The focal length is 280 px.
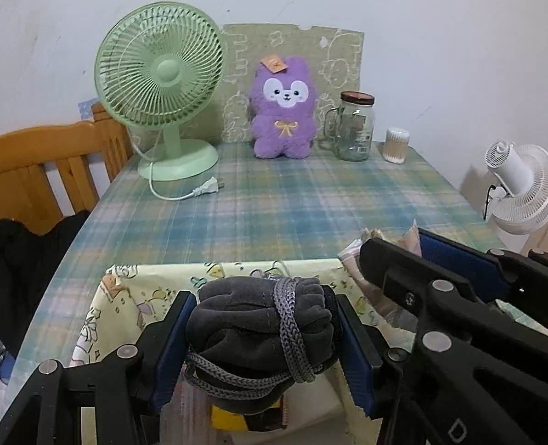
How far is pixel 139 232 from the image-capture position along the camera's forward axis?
37.9 cm

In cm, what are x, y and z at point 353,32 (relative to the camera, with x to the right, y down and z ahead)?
(18.3, -42.4, 51.3)

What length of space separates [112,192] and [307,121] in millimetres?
408

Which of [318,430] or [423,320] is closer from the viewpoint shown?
[423,320]

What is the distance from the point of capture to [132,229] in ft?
1.256

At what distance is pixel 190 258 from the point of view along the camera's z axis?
1.121 ft

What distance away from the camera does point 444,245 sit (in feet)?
0.342

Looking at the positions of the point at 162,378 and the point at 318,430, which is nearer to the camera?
the point at 162,378

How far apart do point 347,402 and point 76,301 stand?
31.1cm

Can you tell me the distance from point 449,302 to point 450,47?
786 mm

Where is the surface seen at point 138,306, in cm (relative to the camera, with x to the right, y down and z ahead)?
(-11.4, 7.1, 21.4)

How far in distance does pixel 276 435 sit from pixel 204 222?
30.1 cm

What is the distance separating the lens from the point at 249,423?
0.153 meters

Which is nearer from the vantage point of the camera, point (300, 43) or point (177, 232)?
point (177, 232)

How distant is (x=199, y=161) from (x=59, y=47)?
47.7 cm

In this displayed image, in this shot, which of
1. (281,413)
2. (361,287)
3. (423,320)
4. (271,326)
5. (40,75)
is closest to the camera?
(423,320)

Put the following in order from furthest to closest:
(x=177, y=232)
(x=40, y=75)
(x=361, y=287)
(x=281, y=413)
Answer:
1. (x=40, y=75)
2. (x=177, y=232)
3. (x=281, y=413)
4. (x=361, y=287)

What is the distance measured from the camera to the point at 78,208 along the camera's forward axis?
67.2cm

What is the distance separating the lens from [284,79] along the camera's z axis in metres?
0.519

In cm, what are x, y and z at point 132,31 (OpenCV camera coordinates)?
(-19.9, -27.7, 30.0)

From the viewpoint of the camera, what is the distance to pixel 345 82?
586 mm

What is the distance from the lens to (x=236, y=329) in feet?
0.308

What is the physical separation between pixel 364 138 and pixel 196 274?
0.473 metres
